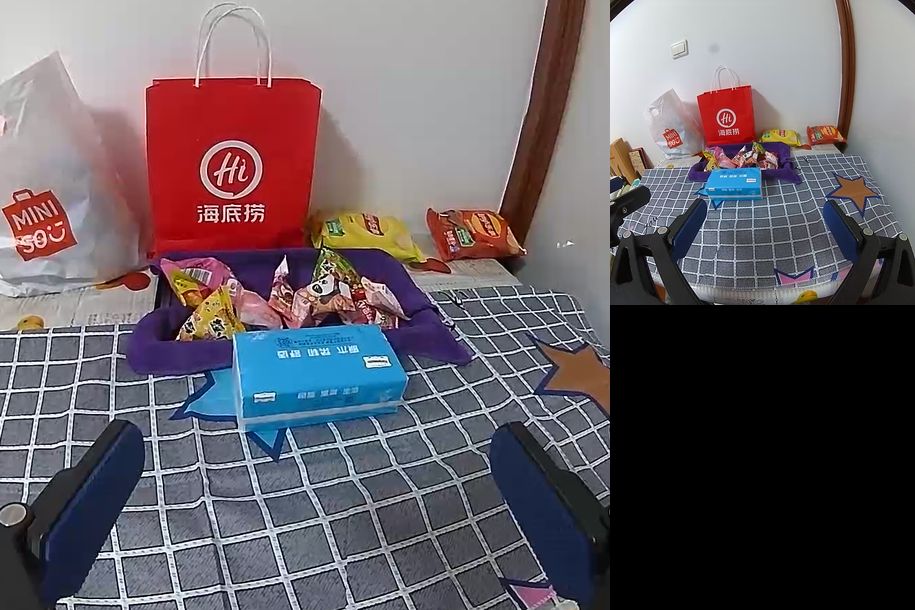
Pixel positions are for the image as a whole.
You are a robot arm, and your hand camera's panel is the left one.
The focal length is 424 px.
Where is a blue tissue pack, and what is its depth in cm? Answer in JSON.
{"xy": [318, 377], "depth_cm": 36.9}
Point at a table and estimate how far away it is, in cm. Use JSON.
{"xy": [256, 515], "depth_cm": 29.9}
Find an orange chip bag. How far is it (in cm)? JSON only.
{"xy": [473, 233], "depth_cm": 74.0}
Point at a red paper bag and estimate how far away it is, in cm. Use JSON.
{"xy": [232, 164], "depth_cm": 53.3}
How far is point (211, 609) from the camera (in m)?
0.232
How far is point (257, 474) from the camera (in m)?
0.336
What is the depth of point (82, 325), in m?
0.470
